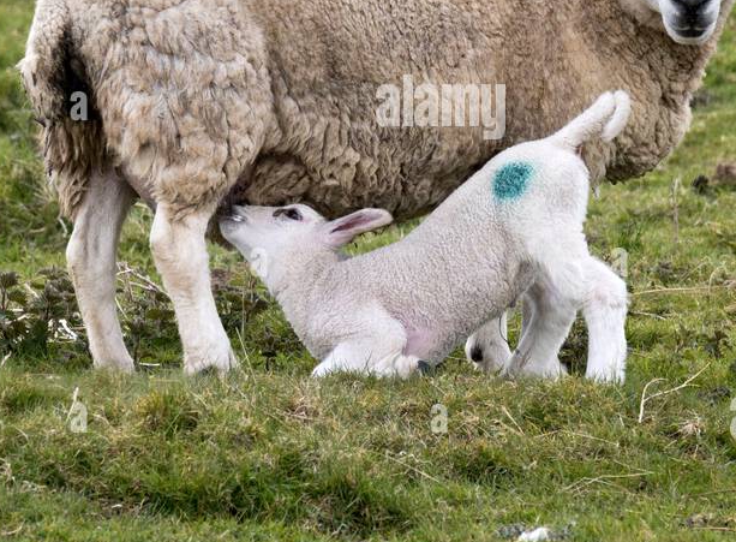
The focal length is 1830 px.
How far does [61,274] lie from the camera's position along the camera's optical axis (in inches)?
342

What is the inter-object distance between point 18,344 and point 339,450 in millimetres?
2346

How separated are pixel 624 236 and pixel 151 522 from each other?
476 cm

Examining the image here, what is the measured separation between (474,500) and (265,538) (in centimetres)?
78

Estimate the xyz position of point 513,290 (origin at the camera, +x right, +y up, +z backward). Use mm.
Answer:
(598, -79, -7527)

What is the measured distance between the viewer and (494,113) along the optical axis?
318 inches

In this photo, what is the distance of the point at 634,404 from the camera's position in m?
7.31

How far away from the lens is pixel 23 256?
10.4 metres

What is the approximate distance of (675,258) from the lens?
984cm

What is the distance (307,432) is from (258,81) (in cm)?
171

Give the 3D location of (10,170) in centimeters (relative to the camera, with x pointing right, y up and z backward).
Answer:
(-219, 62, -1128)

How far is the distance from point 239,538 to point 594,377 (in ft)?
6.33

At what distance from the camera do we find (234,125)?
24.7ft

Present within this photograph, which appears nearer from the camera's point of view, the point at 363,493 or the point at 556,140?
the point at 363,493

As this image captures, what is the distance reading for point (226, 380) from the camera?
23.8ft

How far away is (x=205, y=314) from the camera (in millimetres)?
7733

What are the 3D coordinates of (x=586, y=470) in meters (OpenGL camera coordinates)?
(0.81, -0.73, -6.76)

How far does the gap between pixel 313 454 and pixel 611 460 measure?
114 centimetres

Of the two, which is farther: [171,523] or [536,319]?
[536,319]

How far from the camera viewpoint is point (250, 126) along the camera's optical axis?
7.56 m

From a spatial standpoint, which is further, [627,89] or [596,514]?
[627,89]
